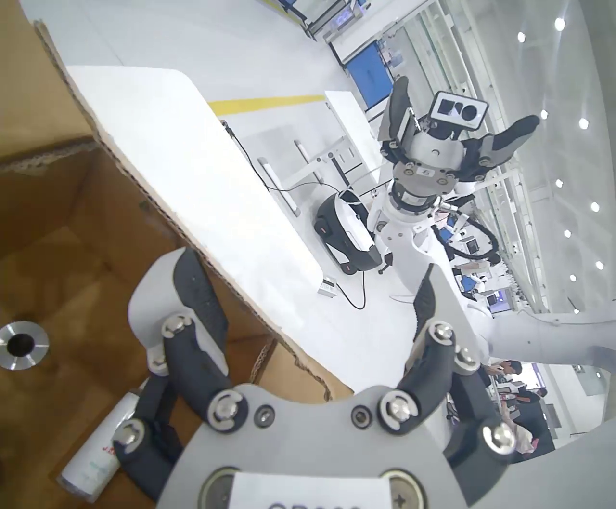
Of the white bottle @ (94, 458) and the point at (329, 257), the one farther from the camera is the point at (329, 257).
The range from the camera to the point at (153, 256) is 0.23 metres.
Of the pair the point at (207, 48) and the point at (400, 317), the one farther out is the point at (400, 317).
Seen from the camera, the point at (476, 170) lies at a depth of 0.23 metres.
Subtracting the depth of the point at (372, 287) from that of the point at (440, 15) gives 2.56 metres.
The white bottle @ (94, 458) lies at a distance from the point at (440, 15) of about 8.38 metres.
